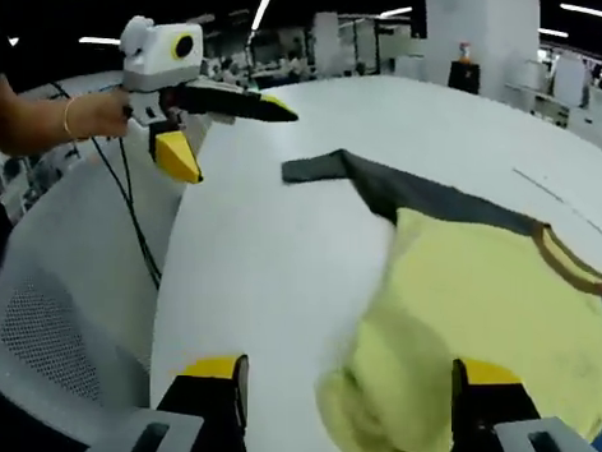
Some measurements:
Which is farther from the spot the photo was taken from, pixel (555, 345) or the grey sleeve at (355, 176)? The grey sleeve at (355, 176).
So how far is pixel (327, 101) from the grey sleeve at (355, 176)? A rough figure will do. Roughly 70 cm.
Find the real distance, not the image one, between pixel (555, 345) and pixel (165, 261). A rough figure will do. Roughly 43 cm.
